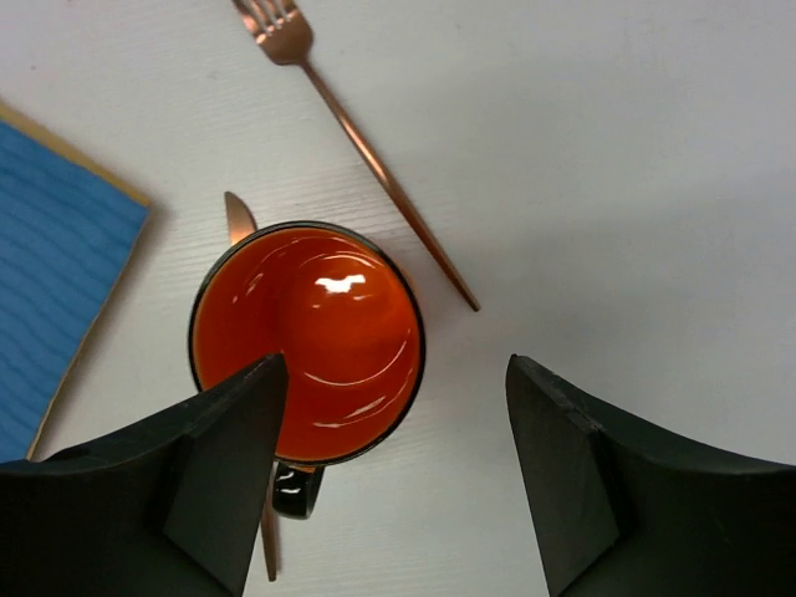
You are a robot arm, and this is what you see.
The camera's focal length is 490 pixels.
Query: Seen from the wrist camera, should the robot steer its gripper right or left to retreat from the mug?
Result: Right
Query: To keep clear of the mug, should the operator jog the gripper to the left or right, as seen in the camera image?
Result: Right
